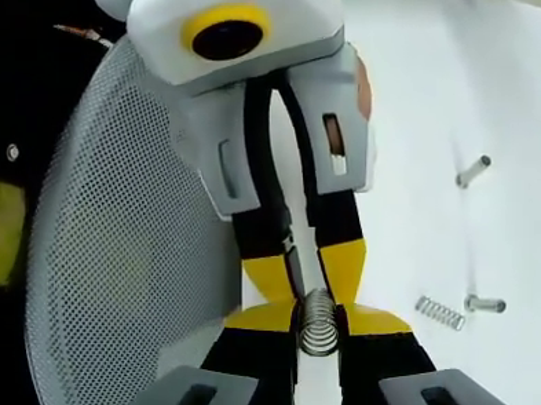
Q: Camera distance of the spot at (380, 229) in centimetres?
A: 26
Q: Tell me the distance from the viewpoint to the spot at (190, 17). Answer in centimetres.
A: 7
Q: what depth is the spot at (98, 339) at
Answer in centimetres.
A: 19
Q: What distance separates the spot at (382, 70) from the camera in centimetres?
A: 31
